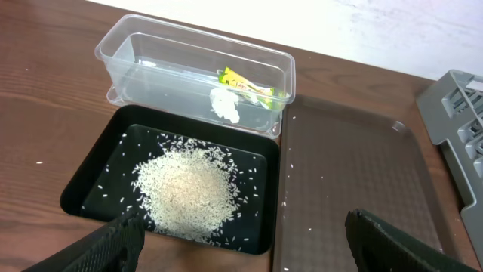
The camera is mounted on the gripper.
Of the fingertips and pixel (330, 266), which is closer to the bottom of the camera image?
pixel (330, 266)
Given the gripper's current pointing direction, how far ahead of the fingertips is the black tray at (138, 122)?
315 millimetres
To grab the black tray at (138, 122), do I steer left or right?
left
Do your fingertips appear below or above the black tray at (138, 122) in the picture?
below
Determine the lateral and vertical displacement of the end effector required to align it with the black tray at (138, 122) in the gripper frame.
179 millimetres to the left / 90 millimetres down
